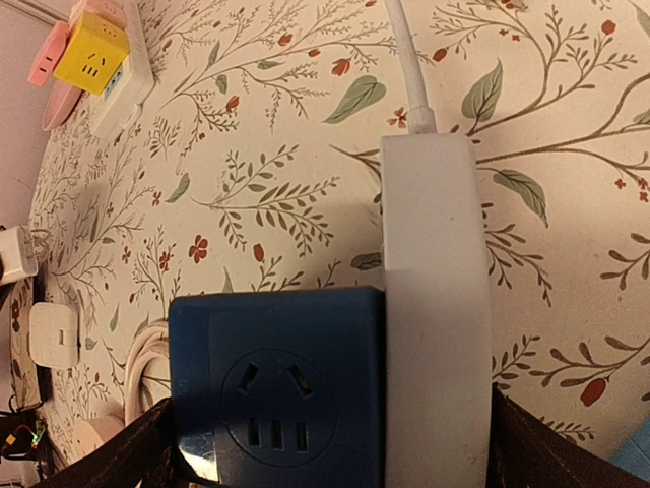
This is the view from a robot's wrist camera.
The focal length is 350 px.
> What's the z-distance of pixel x=226, y=180 from the camera?
Approx. 19.2 cm
> Is pixel x=59, y=324 located more distant from the camera compared to pixel x=154, y=430?
Yes
> How far away from the viewer does pixel x=470, y=162 sit?
Approx. 8.8 cm
> What's the z-distance of pixel x=327, y=414 from the camera?
Approx. 7.3 cm
